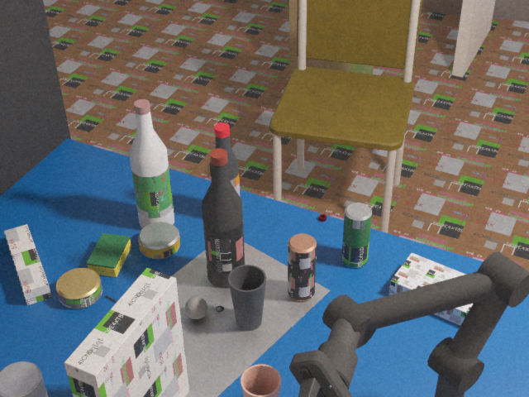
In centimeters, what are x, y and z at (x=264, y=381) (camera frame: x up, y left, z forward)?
(-30.6, -0.1, 136.5)

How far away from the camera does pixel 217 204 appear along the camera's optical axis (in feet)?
4.875

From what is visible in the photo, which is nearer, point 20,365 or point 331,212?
point 20,365

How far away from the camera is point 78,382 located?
1.135m

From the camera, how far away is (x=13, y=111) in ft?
5.942

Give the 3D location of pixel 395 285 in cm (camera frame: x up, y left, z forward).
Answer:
(-16.7, -25.1, 156.7)

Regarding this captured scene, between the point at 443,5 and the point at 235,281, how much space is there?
10.275 ft

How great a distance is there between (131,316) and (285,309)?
1.466 ft

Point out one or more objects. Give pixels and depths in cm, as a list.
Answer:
- can (356, 235): 159.0 cm

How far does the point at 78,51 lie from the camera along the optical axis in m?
4.017

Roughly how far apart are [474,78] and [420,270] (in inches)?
93.71

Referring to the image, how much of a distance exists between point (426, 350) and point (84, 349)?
64.9 centimetres

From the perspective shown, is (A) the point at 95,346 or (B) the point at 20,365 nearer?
(A) the point at 95,346

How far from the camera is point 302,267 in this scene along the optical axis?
1.518 metres

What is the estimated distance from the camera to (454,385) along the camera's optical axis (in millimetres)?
1220

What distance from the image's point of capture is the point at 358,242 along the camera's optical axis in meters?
1.602

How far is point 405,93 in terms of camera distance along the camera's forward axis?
2.813 metres

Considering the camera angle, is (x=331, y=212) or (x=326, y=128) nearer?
(x=326, y=128)
